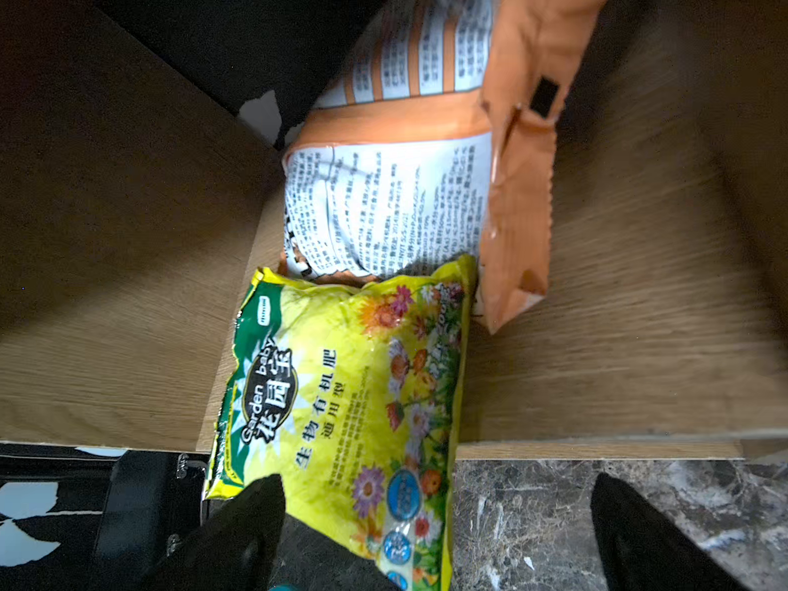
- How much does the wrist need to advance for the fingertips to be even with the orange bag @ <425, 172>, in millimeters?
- 73 millimeters
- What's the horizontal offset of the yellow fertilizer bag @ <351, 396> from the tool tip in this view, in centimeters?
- Left 3.0 centimeters
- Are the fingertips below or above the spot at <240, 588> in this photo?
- Above
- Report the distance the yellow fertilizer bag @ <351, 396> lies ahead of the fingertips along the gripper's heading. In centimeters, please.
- 3.1 centimeters
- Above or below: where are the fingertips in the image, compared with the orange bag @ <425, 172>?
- Below
